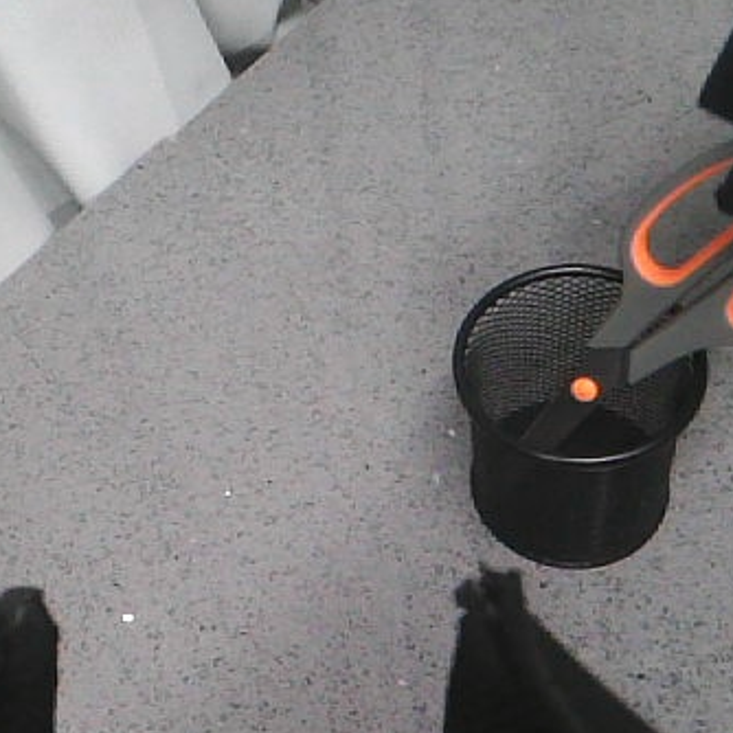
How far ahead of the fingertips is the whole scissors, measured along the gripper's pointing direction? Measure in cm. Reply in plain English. Depth-wise, along the approach, the whole scissors lies in front of the fingers by 26.2cm.
